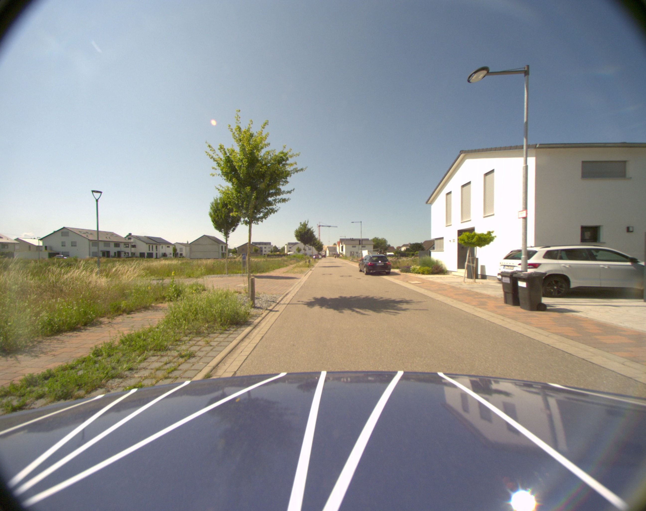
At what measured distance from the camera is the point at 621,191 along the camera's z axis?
9083 mm

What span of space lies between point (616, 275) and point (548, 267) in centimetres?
171

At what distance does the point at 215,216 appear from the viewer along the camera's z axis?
600 inches

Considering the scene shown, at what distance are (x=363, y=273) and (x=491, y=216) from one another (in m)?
9.64

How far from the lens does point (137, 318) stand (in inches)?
227

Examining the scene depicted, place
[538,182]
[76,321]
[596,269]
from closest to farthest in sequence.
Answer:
[76,321] < [596,269] < [538,182]

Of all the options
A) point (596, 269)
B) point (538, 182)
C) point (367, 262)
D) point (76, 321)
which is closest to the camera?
point (76, 321)

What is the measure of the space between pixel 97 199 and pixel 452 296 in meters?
20.7

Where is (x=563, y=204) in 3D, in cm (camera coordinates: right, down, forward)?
(962, -213, 911)

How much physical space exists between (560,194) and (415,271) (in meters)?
8.42

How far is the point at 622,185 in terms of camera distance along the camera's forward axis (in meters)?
9.07

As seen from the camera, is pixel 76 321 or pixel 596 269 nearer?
pixel 76 321

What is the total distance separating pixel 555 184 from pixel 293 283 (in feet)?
41.6

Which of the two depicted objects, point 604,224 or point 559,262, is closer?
point 559,262

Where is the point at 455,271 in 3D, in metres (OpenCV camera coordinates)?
(8.61, 0.88, 14.87)

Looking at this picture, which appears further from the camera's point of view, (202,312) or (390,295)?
(390,295)

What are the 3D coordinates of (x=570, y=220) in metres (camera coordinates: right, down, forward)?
(9.86, -1.49, 9.10)

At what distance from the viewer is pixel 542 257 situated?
709 centimetres

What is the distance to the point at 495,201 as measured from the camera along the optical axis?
11.4m

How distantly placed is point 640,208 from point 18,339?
19.1 metres

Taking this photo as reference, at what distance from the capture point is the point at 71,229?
6420 cm

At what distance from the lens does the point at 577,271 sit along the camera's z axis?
22.2 feet

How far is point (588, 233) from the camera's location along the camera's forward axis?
30.4 feet
